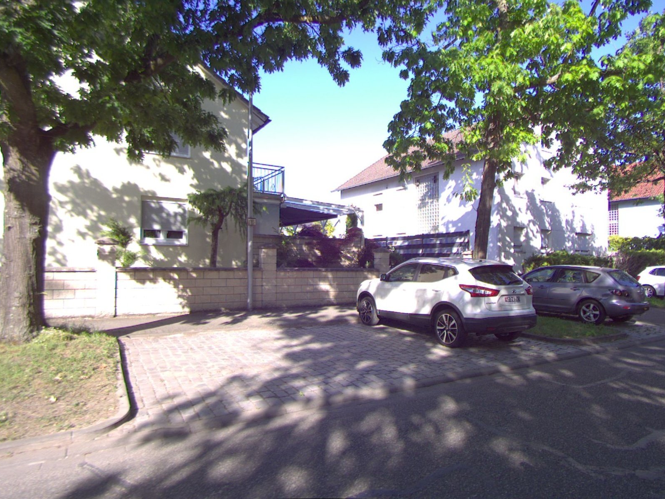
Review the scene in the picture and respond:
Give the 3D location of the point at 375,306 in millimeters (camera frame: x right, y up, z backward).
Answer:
(1009, -1285, -9577)

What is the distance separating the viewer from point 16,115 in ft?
17.7

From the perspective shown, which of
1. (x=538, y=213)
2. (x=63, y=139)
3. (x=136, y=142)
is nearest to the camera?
(x=63, y=139)

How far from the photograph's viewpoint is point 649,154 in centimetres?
1623

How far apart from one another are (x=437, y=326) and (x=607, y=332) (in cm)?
397

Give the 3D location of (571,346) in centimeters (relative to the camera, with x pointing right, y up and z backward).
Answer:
(447, -174, -776)

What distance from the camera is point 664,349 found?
294 inches

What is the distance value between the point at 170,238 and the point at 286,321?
18.7 feet

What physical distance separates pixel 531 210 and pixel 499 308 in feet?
56.7

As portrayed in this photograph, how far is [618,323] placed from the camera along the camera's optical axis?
10329 mm

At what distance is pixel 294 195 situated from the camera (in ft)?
49.4

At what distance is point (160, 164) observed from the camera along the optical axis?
1258 centimetres

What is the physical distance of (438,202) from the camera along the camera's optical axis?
2385cm

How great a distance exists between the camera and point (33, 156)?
5.80m

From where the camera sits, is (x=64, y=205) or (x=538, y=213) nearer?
(x=64, y=205)

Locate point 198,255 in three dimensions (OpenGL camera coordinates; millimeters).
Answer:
(-4341, -182, -13156)

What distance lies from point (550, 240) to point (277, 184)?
658 inches

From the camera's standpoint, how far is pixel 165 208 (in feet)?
41.9

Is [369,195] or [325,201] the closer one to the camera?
[325,201]

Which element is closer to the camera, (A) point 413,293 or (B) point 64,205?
(A) point 413,293

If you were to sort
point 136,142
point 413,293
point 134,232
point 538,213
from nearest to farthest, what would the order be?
1. point 136,142
2. point 413,293
3. point 134,232
4. point 538,213

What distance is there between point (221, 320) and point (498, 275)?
5801 millimetres

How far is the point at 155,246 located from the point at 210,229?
5.63ft
